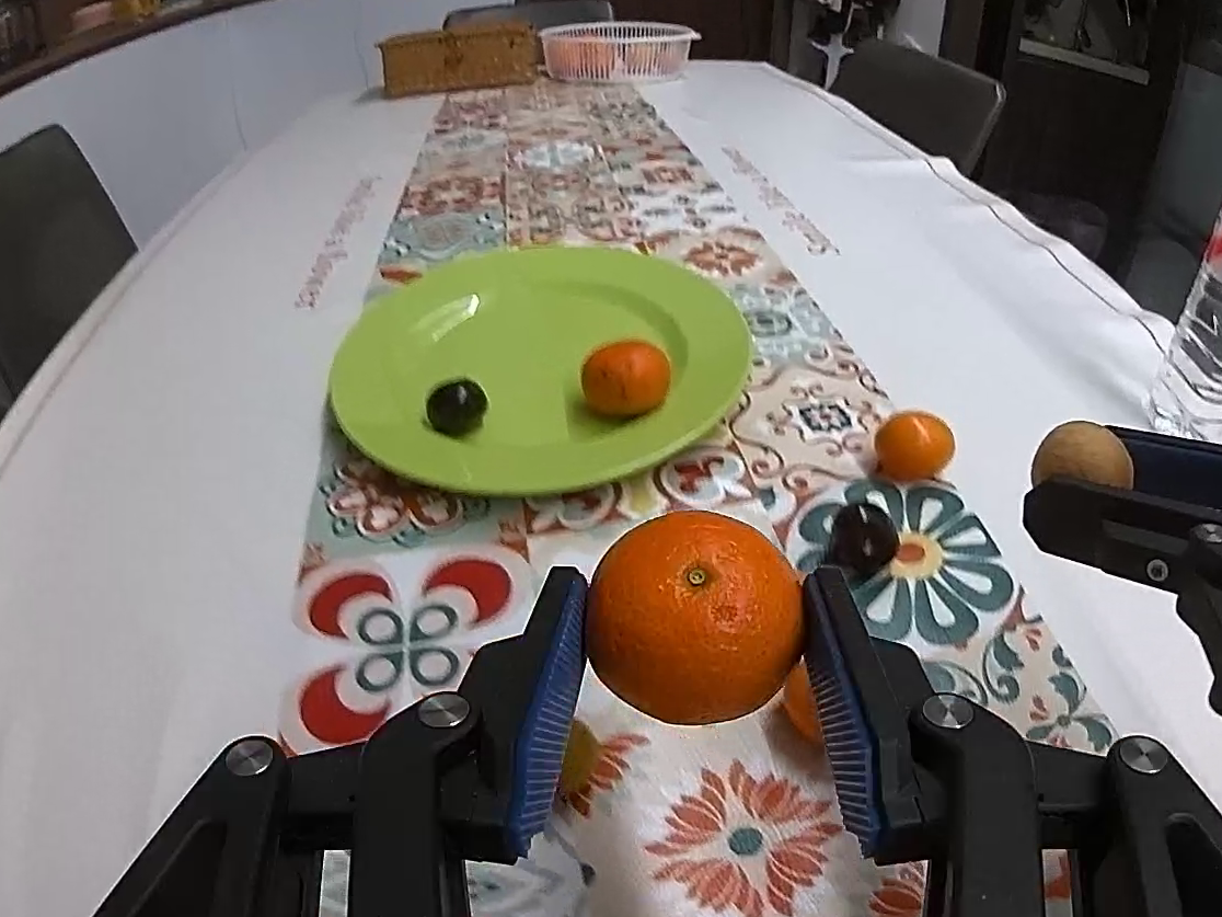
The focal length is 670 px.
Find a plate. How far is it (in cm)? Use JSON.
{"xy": [538, 371], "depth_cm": 34.0}
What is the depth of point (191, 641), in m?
0.202
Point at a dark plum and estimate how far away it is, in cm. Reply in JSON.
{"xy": [458, 407], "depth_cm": 28.8}
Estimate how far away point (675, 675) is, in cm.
10.2
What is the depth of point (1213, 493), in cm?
13.1
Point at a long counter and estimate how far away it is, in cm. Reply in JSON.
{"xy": [237, 2], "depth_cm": 134.1}
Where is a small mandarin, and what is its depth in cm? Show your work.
Position in the image: (627, 377)
Edges: (580, 380), (670, 380)
Size in pixels = 670 − 580 = 90 px
Physical size ≈ 4.0 cm
Depth = focal length × physical size / size in pixels = 670 × 4.0 / 90 = 29.8 cm
